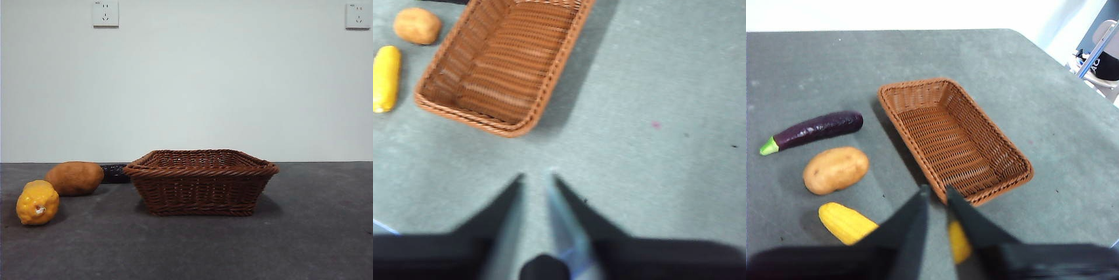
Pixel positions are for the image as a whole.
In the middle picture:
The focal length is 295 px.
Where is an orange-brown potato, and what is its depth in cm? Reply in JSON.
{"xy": [418, 26], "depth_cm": 50.2}
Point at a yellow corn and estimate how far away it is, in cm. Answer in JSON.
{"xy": [382, 77], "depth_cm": 47.7}
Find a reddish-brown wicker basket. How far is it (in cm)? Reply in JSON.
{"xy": [510, 49], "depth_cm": 47.7}
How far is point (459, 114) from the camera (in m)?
0.373
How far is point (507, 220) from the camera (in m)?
0.085
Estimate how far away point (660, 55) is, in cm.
42.0
